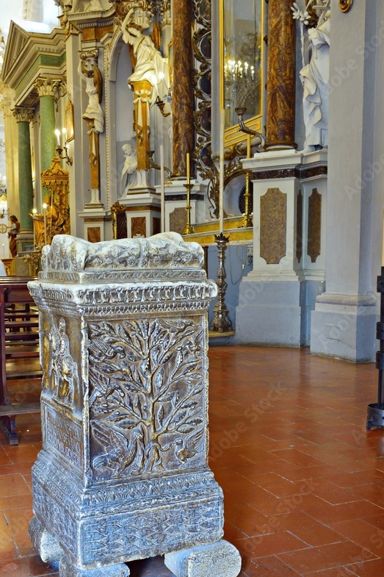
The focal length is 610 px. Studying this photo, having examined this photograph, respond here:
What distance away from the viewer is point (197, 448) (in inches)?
78.6

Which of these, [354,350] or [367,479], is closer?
[367,479]

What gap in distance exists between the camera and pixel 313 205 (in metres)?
7.20

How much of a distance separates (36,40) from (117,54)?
16.1ft

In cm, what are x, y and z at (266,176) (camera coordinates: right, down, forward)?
(89, -133, 733)

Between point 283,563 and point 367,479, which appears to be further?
point 367,479

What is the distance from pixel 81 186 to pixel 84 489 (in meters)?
12.5

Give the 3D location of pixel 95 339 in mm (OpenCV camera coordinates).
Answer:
(-288, 153, 1806)

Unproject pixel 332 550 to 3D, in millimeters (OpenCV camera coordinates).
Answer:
(489, 909, 2109)

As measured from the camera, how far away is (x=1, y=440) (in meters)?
3.58

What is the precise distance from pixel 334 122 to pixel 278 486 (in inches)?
181

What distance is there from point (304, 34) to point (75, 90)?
25.3ft

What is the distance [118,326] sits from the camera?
1844mm

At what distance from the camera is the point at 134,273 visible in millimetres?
1850

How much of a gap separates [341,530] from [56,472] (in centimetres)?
107

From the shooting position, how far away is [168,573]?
199cm

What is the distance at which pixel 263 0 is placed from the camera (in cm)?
830

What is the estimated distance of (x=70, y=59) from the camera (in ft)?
45.6

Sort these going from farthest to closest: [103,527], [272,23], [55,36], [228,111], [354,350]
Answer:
[55,36] > [228,111] > [272,23] > [354,350] > [103,527]

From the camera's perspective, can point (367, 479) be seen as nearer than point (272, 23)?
Yes

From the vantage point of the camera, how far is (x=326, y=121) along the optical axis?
22.9 feet

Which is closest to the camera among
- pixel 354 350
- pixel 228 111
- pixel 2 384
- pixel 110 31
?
pixel 2 384

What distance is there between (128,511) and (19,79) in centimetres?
1984
